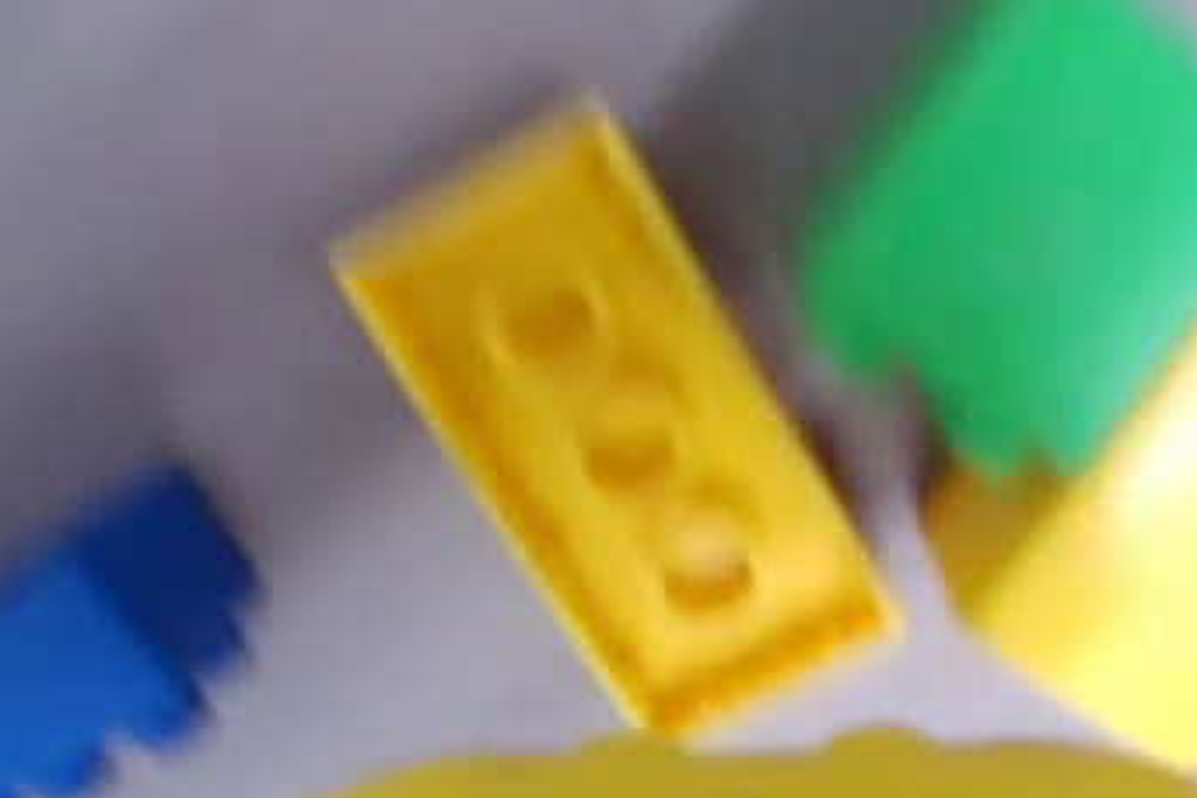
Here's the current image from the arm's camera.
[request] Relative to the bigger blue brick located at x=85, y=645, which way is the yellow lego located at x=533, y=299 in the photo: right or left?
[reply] Right.
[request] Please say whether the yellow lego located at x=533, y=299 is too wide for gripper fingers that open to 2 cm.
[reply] Yes.
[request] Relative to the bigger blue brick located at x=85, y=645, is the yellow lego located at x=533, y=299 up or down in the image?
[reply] Up.
